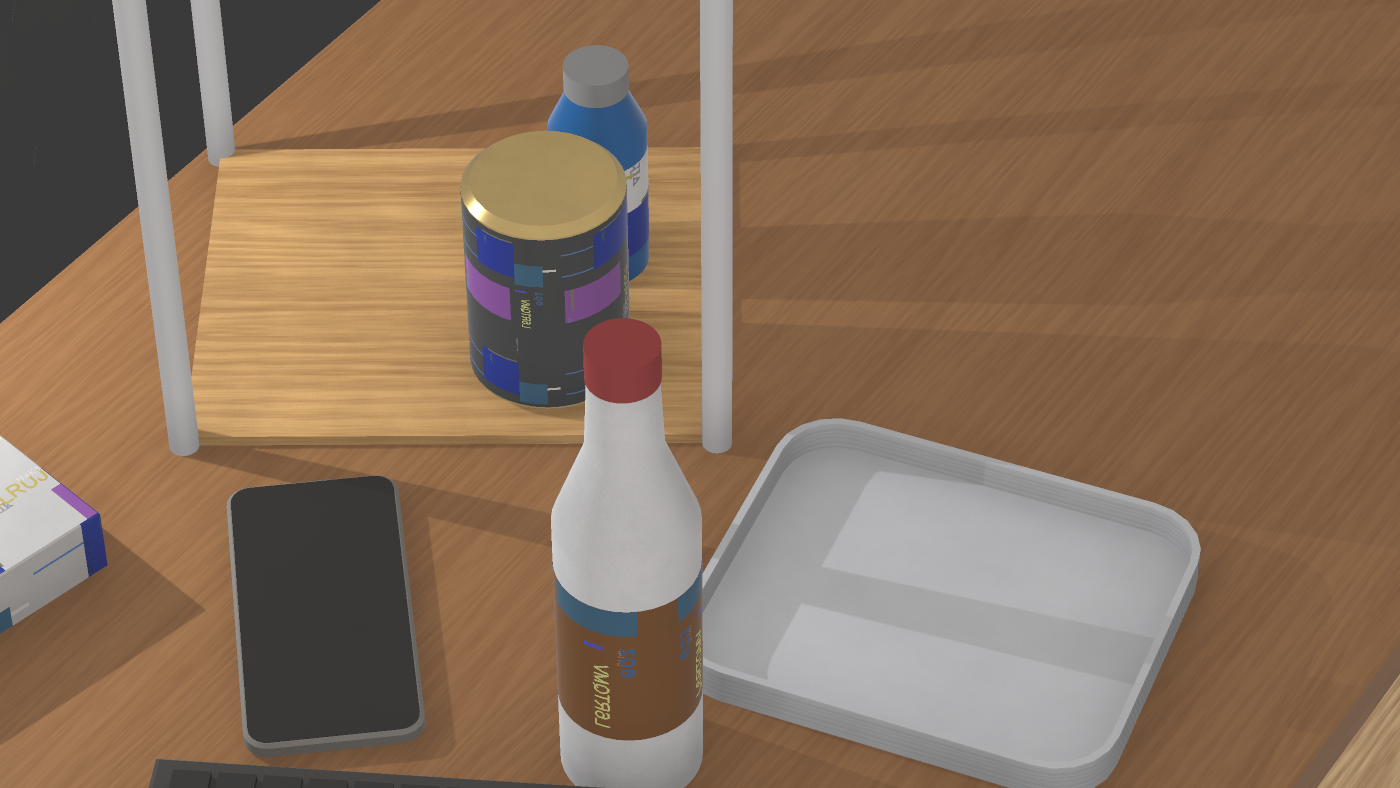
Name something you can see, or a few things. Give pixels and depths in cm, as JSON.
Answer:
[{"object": "tray", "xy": [945, 605], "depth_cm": 176.7}, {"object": "bottle", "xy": [627, 580], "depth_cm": 159.6}]

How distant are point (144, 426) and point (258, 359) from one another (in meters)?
0.063

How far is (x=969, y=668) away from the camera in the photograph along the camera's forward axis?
1739 mm

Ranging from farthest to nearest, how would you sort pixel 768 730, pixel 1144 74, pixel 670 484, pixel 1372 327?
pixel 1144 74 > pixel 1372 327 > pixel 768 730 > pixel 670 484

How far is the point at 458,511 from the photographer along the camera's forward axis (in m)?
1.815

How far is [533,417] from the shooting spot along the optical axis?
6.076 ft

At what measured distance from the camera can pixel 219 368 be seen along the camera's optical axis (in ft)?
6.159

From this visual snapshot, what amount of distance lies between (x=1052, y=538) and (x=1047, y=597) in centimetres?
3.7

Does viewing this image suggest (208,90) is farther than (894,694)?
Yes

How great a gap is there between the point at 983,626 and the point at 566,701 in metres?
0.201

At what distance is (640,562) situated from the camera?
159.2cm

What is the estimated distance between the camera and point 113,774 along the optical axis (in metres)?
1.701

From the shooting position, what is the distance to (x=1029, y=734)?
171.1cm

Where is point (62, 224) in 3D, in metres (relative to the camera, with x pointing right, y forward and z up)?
(-0.364, 2.320, 0.097)

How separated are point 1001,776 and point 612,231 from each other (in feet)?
0.997

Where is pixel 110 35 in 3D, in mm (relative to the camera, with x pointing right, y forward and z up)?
(-332, 2289, 202)

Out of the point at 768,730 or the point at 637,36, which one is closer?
the point at 768,730

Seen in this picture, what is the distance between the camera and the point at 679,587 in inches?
63.44
